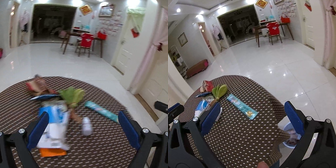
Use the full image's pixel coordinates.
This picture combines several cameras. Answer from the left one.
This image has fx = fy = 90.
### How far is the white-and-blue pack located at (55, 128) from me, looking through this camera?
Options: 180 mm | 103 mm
180 mm

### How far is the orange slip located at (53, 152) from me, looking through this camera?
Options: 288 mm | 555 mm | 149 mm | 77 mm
149 mm

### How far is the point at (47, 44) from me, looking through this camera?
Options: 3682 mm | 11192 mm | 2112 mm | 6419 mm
3682 mm

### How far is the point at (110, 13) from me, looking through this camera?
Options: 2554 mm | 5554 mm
2554 mm

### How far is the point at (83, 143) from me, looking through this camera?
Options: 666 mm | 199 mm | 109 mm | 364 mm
199 mm

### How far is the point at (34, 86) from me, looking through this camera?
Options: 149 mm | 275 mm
275 mm

